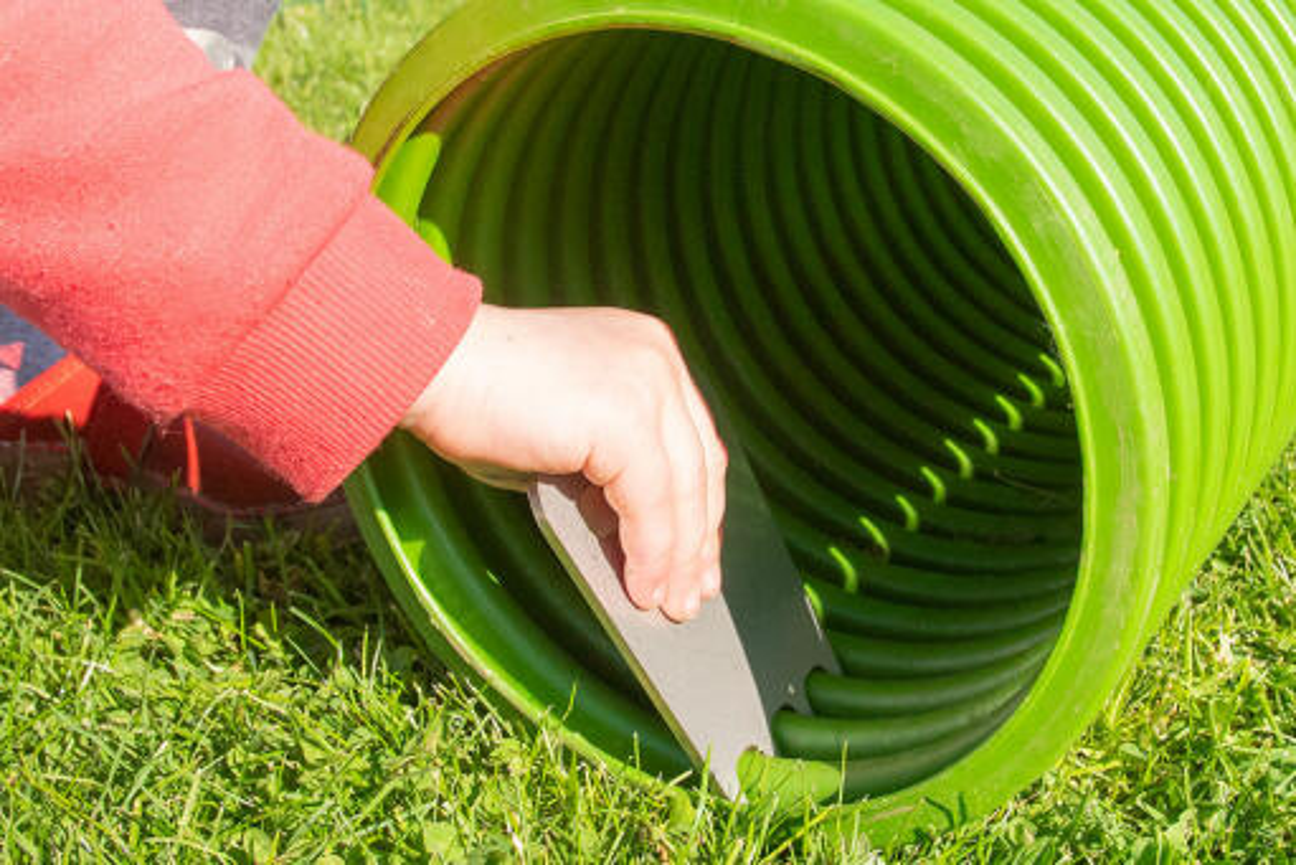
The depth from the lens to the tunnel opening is 82.8 centimetres.
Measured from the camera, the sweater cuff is 59.4 centimetres away.
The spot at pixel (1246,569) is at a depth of 78.9 centimetres.
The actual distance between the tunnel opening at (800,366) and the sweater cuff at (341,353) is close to 26.7 centimetres.
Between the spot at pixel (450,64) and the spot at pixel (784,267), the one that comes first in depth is the spot at pixel (450,64).
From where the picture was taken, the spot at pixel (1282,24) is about 65.8 centimetres away.
